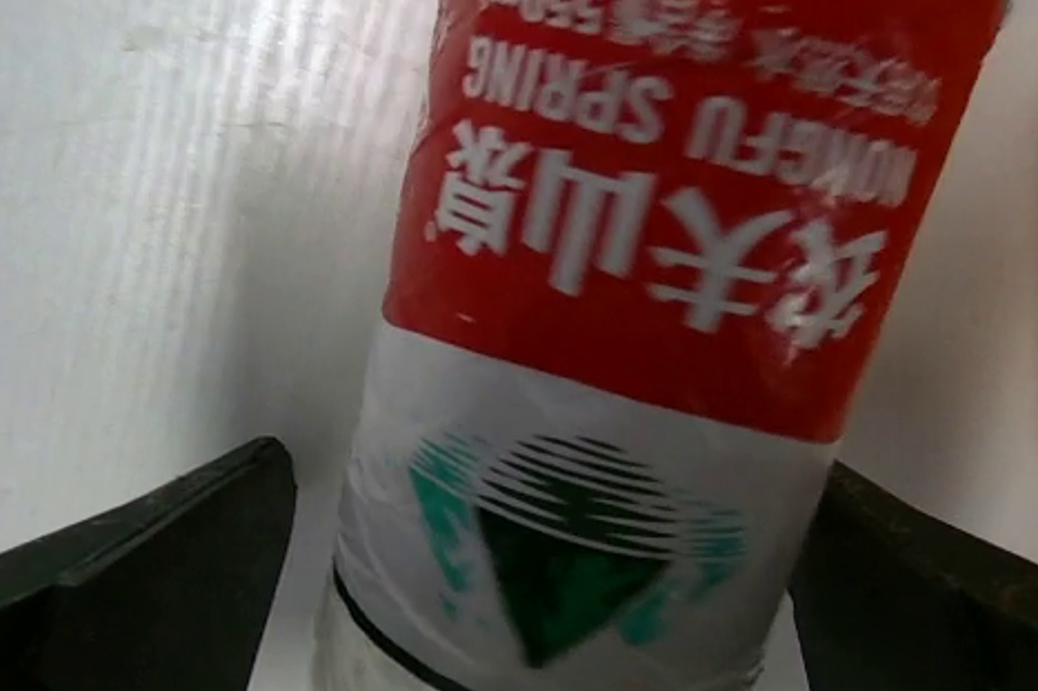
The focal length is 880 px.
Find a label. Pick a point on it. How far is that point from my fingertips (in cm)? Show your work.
Where the fingertips would meet: pixel (529, 462), depth: about 14.9 cm
Label: pixel (707, 61), depth: about 7.7 cm
Ahead = object depth - fingertip depth = 7.7 - 14.9 = -7.2 cm
Right of the fingertips: about 1.8 cm
Down from the fingertips: about -4.4 cm
Distance = sqrt(ahead^2 + right^2 + down^2) = sqrt((-7.2)^2 + 1.8^2 + (-4.4)^2) = 8.6 cm
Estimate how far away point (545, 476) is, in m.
0.09
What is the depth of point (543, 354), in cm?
8.8
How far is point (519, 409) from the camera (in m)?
0.09
